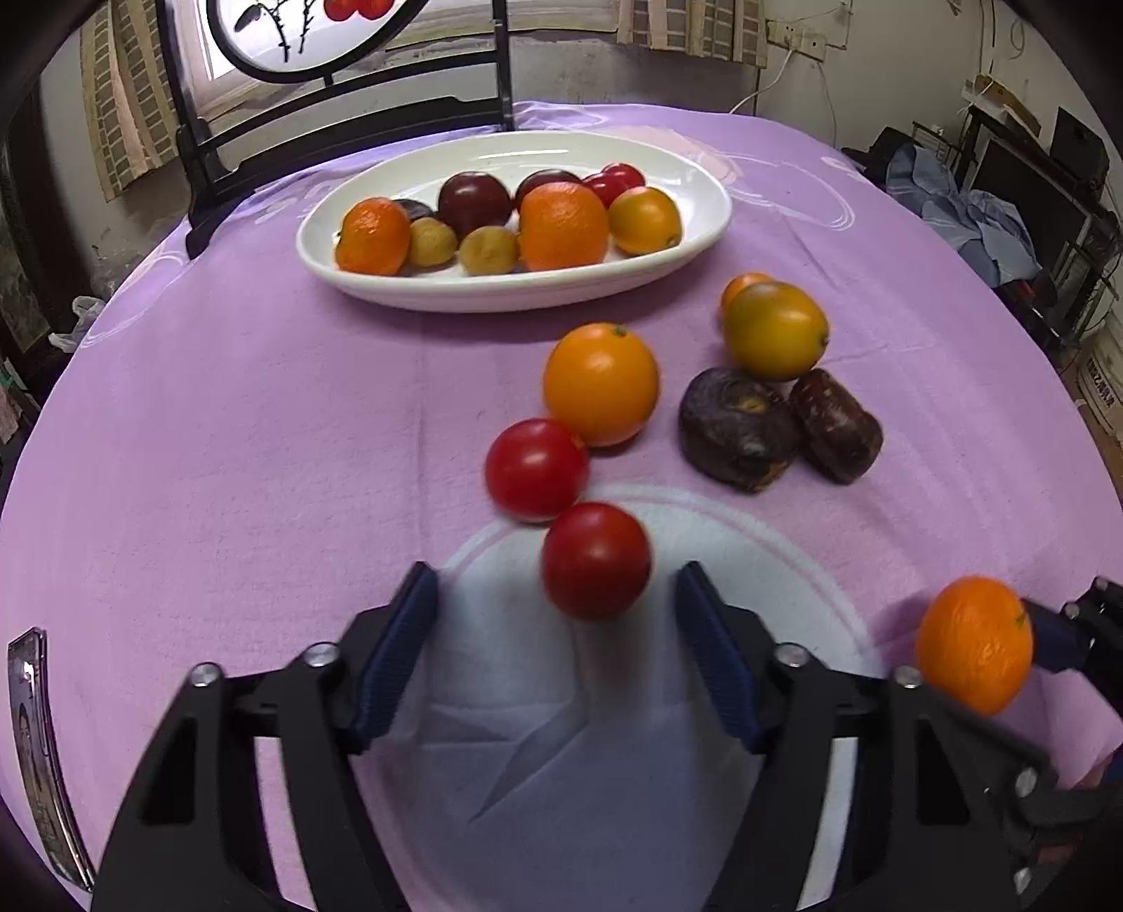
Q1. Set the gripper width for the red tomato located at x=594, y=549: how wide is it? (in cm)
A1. 2.8 cm

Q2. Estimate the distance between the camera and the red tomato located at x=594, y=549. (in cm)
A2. 10.2 cm

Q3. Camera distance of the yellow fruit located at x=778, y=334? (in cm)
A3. 12.5 cm

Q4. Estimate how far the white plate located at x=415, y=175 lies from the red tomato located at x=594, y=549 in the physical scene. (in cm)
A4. 30.9 cm

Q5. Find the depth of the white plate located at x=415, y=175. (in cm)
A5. 26.2 cm

